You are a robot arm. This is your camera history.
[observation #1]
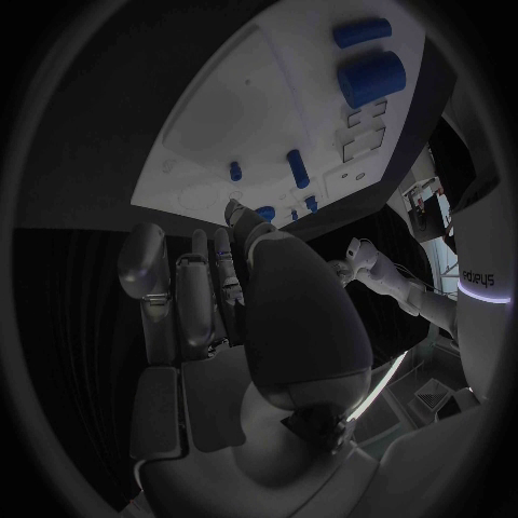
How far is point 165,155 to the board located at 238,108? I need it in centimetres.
8.6 cm
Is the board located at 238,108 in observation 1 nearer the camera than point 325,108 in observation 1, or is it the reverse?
the board located at 238,108 in observation 1
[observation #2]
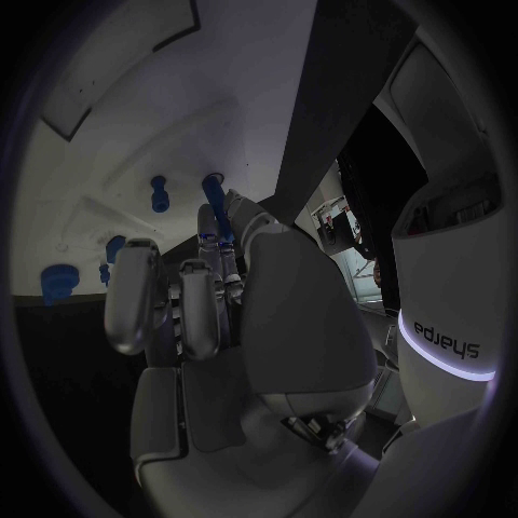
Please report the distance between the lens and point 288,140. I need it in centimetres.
13.4 cm
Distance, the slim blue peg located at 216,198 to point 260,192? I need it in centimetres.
10.2 cm
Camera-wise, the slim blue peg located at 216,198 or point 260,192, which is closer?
the slim blue peg located at 216,198
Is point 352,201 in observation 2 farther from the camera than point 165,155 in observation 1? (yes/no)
yes
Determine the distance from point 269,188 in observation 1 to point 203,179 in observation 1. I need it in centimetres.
11.3 cm
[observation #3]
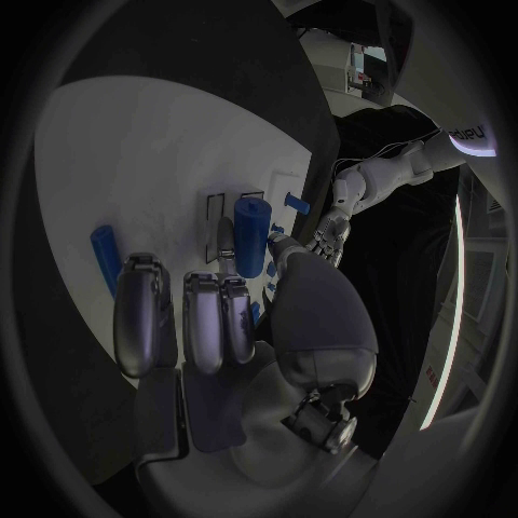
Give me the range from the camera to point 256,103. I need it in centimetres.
11.9 cm
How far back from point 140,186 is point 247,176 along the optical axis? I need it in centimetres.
8.3 cm
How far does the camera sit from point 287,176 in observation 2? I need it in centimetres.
20.5 cm
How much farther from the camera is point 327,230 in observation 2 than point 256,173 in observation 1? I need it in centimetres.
142.3 cm
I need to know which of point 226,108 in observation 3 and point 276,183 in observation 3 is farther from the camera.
point 276,183 in observation 3
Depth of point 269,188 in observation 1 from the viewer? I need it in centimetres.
23.8 cm
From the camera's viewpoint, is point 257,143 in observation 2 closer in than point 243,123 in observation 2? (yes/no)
no
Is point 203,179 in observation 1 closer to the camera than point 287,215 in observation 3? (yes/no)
yes
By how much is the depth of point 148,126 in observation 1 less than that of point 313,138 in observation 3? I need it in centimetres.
17.4 cm
